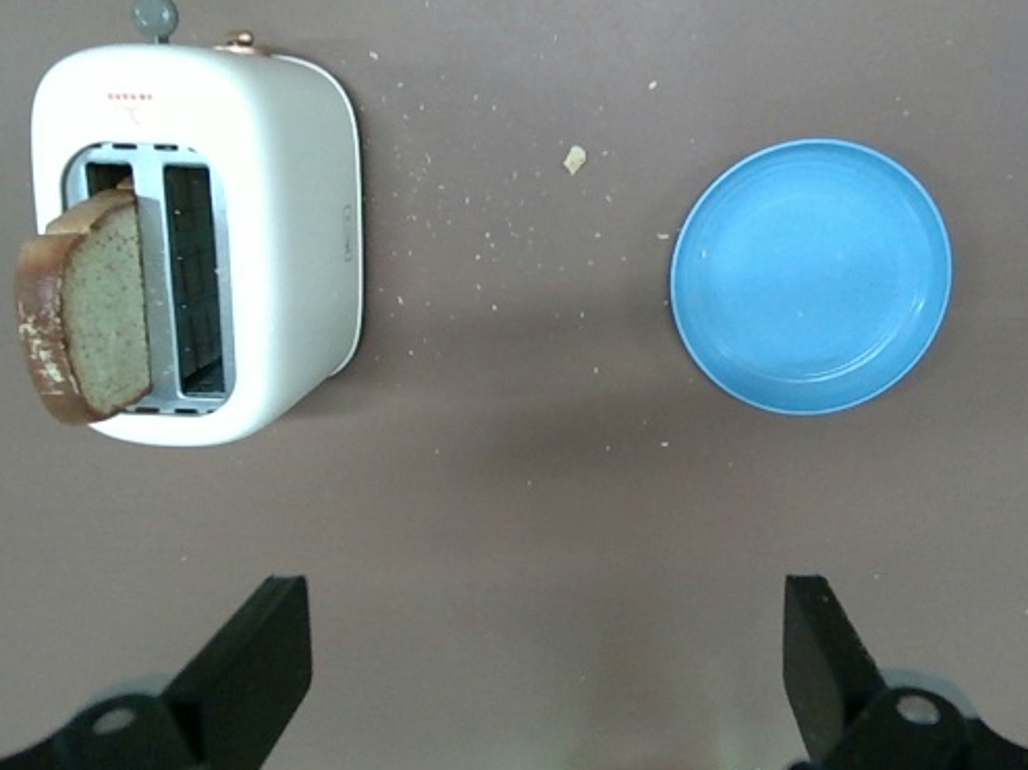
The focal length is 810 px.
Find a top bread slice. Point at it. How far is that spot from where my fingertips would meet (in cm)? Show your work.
Where the fingertips would meet: at (550, 593), depth ≈ 16.4 cm
Top bread slice: at (79, 289), depth ≈ 37.8 cm
Ahead = object depth - fingertip depth = 37.8 - 16.4 = 21.4 cm
Right of the fingertips ≈ -23.7 cm
Down from the fingertips ≈ -6.2 cm
Straight-line distance = √(ahead² + right² + down²) = √(21.4² + (-23.7)² + (-6.2)²) = 32.5 cm
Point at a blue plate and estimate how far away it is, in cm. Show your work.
Pixel: (813, 250)
Edges: (671, 277), (950, 277)
Size in pixels = 950 - 671 = 279 px
Actual size ≈ 19.7 cm
Depth = focal length · actual size / size in pixels = 810 · 19.7 / 279 = 57.2 cm
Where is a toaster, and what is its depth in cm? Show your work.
Pixel: (231, 135)
Edges: (193, 45), (203, 446)
Size in pixels = √((203 - 193)² + (446 - 45)²) = 401 px
Actual size ≈ 21.9 cm
Depth = focal length · actual size / size in pixels = 810 · 21.9 / 401 = 44.2 cm
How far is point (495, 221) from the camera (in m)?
0.585
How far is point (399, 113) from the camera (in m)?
0.570
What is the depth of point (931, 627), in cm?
64.7
